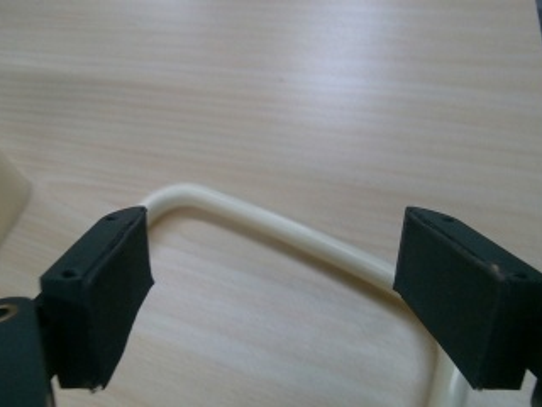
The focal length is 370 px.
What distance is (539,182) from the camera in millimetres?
192

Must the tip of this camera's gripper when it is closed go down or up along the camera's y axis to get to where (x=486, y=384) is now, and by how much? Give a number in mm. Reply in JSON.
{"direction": "down", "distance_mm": 29}

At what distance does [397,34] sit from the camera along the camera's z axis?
0.269 meters

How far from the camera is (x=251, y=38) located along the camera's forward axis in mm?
283

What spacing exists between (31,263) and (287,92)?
7.22 inches

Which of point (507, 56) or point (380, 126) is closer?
point (380, 126)

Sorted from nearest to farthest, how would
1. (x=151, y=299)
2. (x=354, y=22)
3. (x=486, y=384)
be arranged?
(x=486, y=384)
(x=151, y=299)
(x=354, y=22)

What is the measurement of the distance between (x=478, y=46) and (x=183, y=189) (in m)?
0.214

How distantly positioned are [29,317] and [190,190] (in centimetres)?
14.6

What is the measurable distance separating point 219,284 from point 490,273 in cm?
12.3

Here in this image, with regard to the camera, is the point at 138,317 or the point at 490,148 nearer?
the point at 138,317

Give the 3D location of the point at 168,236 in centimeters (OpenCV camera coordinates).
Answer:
(-5.4, 1.7, 19.0)

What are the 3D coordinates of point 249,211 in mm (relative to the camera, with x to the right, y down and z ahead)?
(-12, 4, 193)

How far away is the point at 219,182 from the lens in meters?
0.207

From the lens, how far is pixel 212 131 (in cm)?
22.9

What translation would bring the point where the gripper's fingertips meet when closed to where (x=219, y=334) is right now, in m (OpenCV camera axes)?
(-0.022, 0.051, 0.047)

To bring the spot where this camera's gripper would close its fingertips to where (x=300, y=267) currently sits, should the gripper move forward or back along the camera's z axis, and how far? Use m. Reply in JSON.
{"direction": "forward", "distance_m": 0.063}

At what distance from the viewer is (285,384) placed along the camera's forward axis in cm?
14.8

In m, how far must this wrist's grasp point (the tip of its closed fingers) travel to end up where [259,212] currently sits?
0.080

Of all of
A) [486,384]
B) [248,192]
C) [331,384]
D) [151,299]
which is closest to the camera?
[486,384]

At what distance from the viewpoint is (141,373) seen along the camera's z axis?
0.502ft

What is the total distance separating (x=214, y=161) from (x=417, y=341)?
0.137m

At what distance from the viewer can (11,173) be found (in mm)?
197

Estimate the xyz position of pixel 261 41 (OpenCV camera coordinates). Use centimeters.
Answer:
(-0.8, -12.3, 27.9)

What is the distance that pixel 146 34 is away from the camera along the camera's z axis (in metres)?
0.300

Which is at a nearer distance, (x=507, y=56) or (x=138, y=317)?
(x=138, y=317)

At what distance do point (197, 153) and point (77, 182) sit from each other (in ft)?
0.249
